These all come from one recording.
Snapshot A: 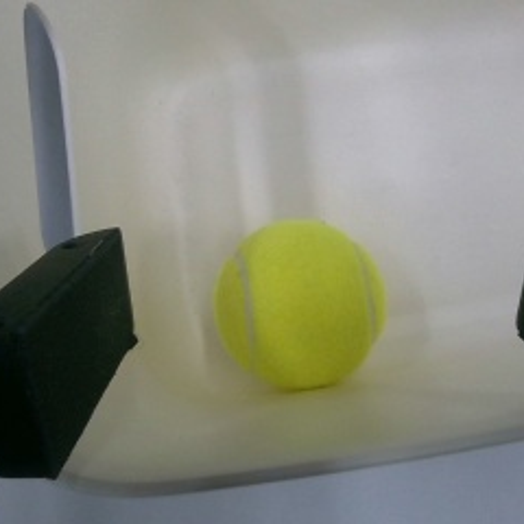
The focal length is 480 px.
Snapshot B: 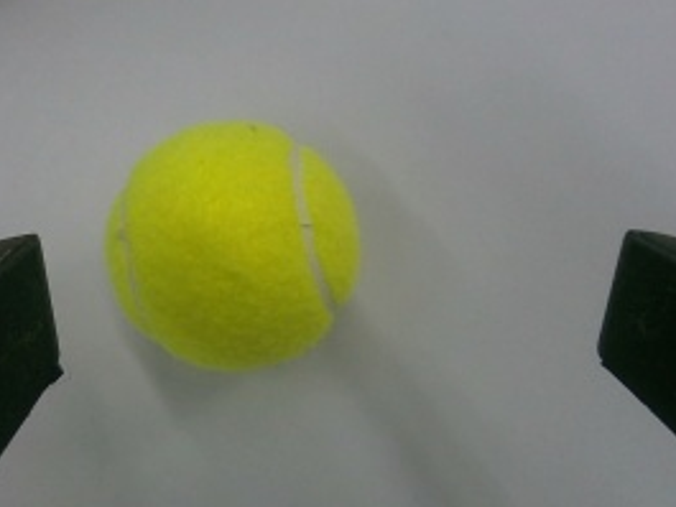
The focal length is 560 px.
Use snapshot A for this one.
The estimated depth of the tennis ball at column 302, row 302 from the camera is 170 millimeters.
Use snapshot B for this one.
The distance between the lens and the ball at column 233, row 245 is 126 millimeters.
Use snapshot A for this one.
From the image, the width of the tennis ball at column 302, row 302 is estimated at 63 millimeters.
